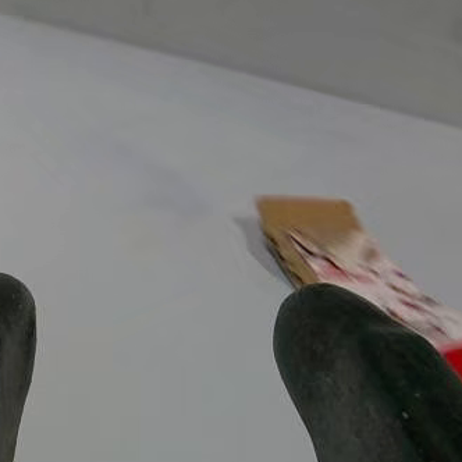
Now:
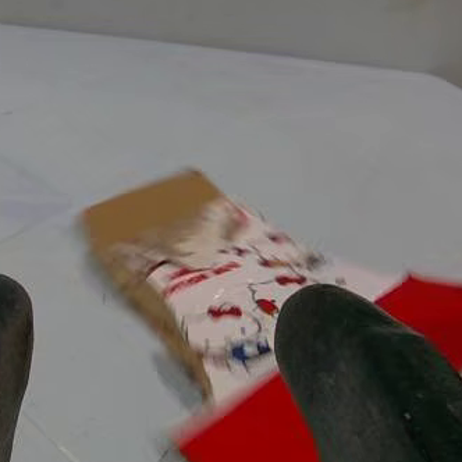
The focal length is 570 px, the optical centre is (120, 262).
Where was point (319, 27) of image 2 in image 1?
[392, 80]
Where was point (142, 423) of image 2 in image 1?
hidden
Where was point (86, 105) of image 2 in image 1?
[209, 128]
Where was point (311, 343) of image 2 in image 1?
on the gripper
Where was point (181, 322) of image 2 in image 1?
hidden
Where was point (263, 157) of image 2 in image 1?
[368, 195]
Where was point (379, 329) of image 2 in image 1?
on the gripper
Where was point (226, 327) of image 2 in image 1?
hidden
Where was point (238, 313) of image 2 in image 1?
hidden
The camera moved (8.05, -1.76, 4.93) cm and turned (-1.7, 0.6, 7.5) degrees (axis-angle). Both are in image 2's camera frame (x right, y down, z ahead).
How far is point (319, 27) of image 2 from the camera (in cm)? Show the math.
Match in image 1: (392, 80)
Lens distortion: small
Without the rotation = (392, 80) rotated by (1.7, -0.6, -7.5) degrees = (360, 28)
Parallax in x = 360 - 319 = 41 px
Pixels from centre = 360 - 120 = 240 px
Depth = (focal length · move right - pixels from centre · move ahead) / parallax = (570 · 8.05 - 240 · 4.93) / 41 = (4588.5 - 1183.2) / 41 = 3405.3 / 41 = 83.1 cm
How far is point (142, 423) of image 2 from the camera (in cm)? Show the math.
Match in image 1: hidden, so can't triangulate
Estimated depth ≈ 18.1 cm
